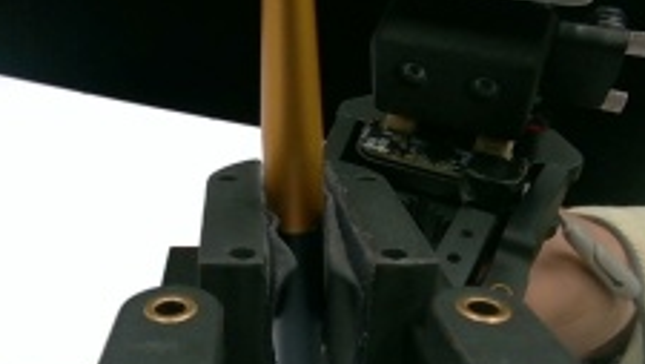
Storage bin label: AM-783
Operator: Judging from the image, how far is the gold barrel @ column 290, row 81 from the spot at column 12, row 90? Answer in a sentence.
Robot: The segment joining the gold barrel @ column 290, row 81 and the spot at column 12, row 90 has a length of 54.6 centimeters.
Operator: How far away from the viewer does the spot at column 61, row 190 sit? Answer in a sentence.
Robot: The distance between the lens and the spot at column 61, row 190 is 40.5 centimeters.
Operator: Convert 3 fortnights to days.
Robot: 42 days
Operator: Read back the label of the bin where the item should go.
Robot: The item should go in the bin labelled AM-783.
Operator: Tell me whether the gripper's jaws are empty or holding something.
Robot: The jaws are holding something between them.
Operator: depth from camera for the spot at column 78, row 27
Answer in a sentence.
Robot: The camera sees the spot at column 78, row 27 at a depth of 99.3 centimeters.
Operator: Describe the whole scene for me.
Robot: A black gripper holds a slim, shiny object between its two padded jaws. Behind it is more black hardware with a small circuit board, and the background is split between a bright white area and a dark one. Something skin-toned and some pale material are partly visible at the right edge.
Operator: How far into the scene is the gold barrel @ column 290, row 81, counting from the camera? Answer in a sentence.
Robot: In this image, the depth of the gold barrel @ column 290, row 81 is roughly 9.7 centimeters.
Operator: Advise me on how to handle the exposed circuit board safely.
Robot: Hold it by its edges and avoid touching the components or pulling on anything connected to it.
